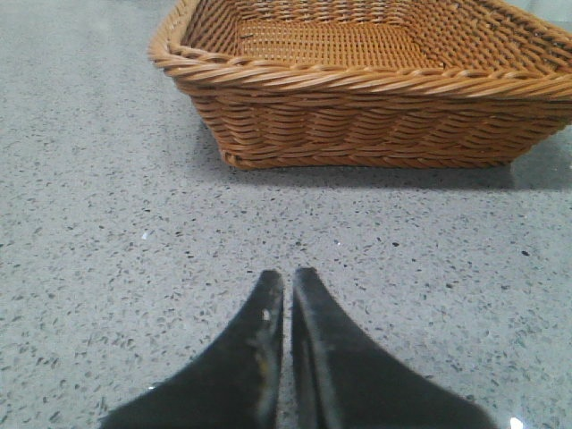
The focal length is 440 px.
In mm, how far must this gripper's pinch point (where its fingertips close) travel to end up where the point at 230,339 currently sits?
40

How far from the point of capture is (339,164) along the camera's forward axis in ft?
0.818

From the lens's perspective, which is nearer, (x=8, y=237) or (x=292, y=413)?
(x=292, y=413)

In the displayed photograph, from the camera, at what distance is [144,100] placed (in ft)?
1.026

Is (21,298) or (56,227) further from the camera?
(56,227)

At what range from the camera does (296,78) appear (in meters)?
0.187

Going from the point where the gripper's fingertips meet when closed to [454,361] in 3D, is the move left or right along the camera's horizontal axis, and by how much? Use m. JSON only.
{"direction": "right", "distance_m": 0.059}

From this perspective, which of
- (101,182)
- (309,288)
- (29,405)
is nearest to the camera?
(309,288)

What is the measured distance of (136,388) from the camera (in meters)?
0.140

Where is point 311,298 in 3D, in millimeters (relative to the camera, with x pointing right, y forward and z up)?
(5, 94, -22)

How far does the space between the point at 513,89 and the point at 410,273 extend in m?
0.092

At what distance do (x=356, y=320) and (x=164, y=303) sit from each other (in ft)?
0.238

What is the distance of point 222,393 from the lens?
0.194 feet

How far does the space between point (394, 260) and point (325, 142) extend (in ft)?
0.240

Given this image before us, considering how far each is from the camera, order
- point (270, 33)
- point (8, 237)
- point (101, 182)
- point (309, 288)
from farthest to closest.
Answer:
point (270, 33) > point (101, 182) > point (8, 237) > point (309, 288)

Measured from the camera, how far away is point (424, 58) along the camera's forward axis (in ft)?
1.306

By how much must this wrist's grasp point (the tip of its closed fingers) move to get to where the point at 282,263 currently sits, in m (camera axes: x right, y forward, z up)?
(-0.001, 0.072, 0.004)

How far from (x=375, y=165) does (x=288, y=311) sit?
0.532ft

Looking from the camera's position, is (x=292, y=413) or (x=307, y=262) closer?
(x=292, y=413)

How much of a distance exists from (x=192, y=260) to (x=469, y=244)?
0.415 feet

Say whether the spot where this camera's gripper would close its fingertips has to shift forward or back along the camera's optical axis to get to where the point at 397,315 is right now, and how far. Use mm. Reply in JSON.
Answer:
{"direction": "forward", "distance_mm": 53}

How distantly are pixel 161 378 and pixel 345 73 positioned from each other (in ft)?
0.451

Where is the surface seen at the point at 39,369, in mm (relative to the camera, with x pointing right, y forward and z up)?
(-79, 143, -56)

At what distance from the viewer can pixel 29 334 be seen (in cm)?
15.3

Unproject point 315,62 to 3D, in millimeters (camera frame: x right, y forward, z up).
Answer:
(24, 376, 115)

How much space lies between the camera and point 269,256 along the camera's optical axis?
0.628ft

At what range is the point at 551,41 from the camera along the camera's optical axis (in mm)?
276
